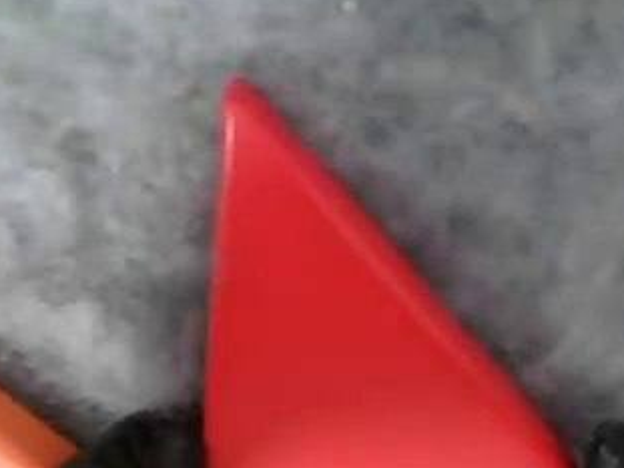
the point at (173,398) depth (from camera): 11.7 cm.
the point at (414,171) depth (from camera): 10.2 cm.
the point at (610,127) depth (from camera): 9.9 cm.
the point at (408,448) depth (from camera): 10.9 cm.
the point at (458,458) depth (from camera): 10.9 cm.
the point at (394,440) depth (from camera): 10.9 cm.
